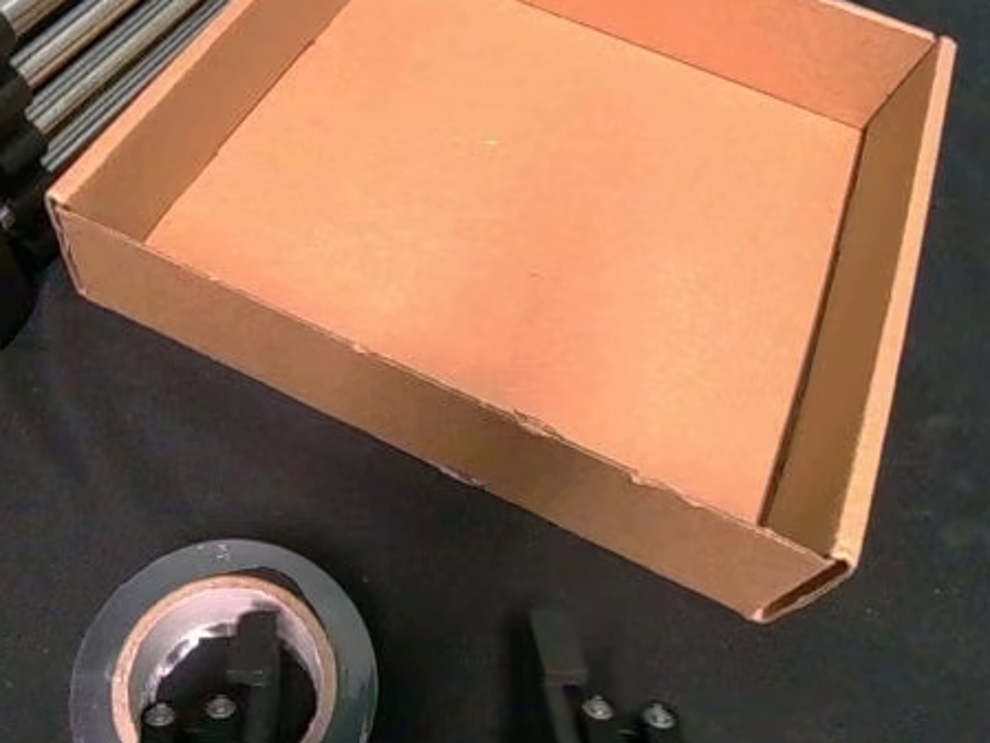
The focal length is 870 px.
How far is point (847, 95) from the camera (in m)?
0.298
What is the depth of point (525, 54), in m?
0.313
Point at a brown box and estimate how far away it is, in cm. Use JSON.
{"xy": [552, 192], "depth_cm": 27.7}
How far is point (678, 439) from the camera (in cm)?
23.3
